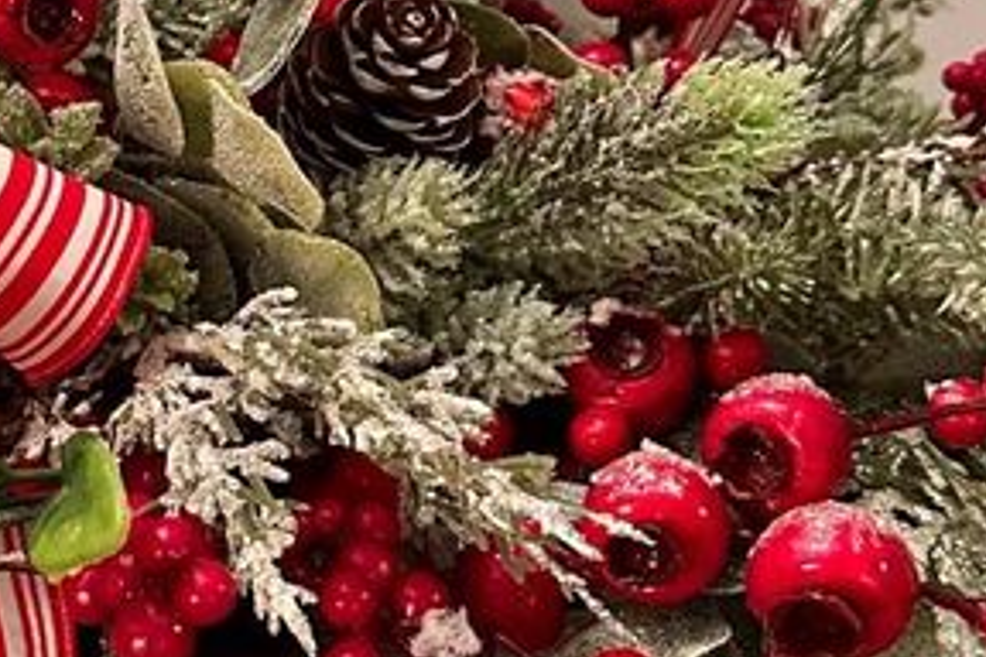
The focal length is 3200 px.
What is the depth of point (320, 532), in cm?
56.1
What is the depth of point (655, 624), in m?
0.561
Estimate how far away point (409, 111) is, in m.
0.584
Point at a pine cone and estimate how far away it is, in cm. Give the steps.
Position in the image: (385, 83)
Endpoints: (275, 114), (474, 56)
Size in pixels = sqrt((474 - 275)**2 + (114 - 56)**2) = 207 px
Real size ~ 3.8 cm
Distance from the camera = focal length * real size / size in pixels = 3200 * 3.8 / 207 = 58.7 cm
